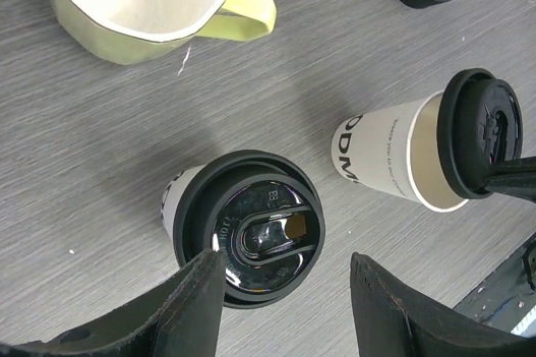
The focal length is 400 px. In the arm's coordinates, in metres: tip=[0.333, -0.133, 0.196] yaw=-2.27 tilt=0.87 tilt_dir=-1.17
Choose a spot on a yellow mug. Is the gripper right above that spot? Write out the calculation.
Yellow mug: pixel (129, 12)
Spot straight below the gripper: (229, 231)
Gap right in the picture: about -0.029 m
Gap up in the picture: about 0.134 m
Picture right, in the arm's axes = (cos(yaw), sin(yaw)) = (cos(-2.27), sin(-2.27)) = (-0.644, -0.765)
Picture up, in the arm's axes = (-sin(yaw), cos(yaw)) = (0.765, -0.644)
Move = gap right * picture right + gap up * picture up = -0.029 * (-0.644, -0.765) + 0.134 * (0.765, -0.644) = (0.121, -0.064) m
New position = tip + move = (0.333, -0.133) + (0.121, -0.064) = (0.454, -0.197) m
Length of the move = sqrt(0.121^2 + (-0.064)^2) = 0.137 m
Lined up (within 0.02 m)? 0.137 >= 0.02, so no
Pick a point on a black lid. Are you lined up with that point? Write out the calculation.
Black lid: pixel (249, 206)
Spot straight below the gripper: (229, 231)
Gap right in the picture: about 0.011 m
Gap up in the picture: about 0.012 m
Picture right, in the arm's axes = (cos(yaw), sin(yaw)) = (cos(-2.27), sin(-2.27)) = (-0.644, -0.765)
Picture up, in the arm's axes = (-sin(yaw), cos(yaw)) = (0.765, -0.644)
Move = gap right * picture right + gap up * picture up = 0.011 * (-0.644, -0.765) + 0.012 * (0.765, -0.644) = (0.002, -0.016) m
New position = tip + move = (0.333, -0.133) + (0.002, -0.016) = (0.335, -0.149) m
Length of the move = sqrt(0.002^2 + (-0.016)^2) = 0.016 m
Lined up (within 0.02 m)? 0.016 < 0.02, so yes
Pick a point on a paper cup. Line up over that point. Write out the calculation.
Paper cup: pixel (385, 150)
Spot straight below the gripper: (229, 231)
Gap right in the picture: about 0.133 m
Gap up in the picture: about 0.042 m
Picture right, in the arm's axes = (cos(yaw), sin(yaw)) = (cos(-2.27), sin(-2.27)) = (-0.644, -0.765)
Picture up, in the arm's axes = (-sin(yaw), cos(yaw)) = (0.765, -0.644)
Move = gap right * picture right + gap up * picture up = 0.133 * (-0.644, -0.765) + 0.042 * (0.765, -0.644) = (-0.054, -0.129) m
New position = tip + move = (0.333, -0.133) + (-0.054, -0.129) = (0.279, -0.262) m
Length of the move = sqrt((-0.054)^2 + (-0.129)^2) = 0.140 m
Already lined up (within 0.02 m)? 0.140 >= 0.02, so no
